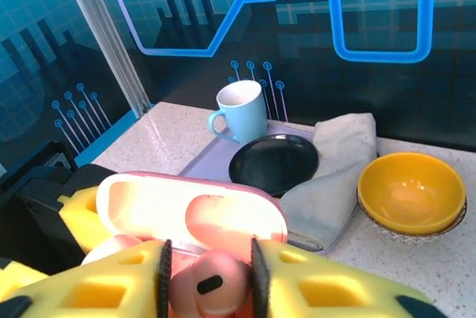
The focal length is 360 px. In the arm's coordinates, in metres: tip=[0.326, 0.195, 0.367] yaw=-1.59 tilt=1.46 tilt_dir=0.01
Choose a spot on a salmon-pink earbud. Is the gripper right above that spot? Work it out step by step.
Salmon-pink earbud: at (205, 288)
Going straight down, the gripper lands at: (210, 258)
Offset right in the image ≈ -0.002 m
Offset up in the image ≈ -0.007 m
Image right, in the arm's axes = (cos(yaw), sin(yaw)) = (cos(-1.59), sin(-1.59)) = (-0.019, -1.000)
Image up, in the arm's axes = (-sin(yaw), cos(yaw)) = (1.000, -0.019)
Move = offset right * image right + offset up * image up = -0.002 * (-0.019, -1.000) + (-0.007) * (1.000, -0.019) = (-0.007, 0.002) m
Target = tip + move = (0.326, 0.195) + (-0.007, 0.002) = (0.319, 0.197) m
Distance to move = sqrt((-0.007)^2 + 0.002^2) = 0.007 m
Lined up (within 0.02 m)? 0.007 < 0.02, so yes
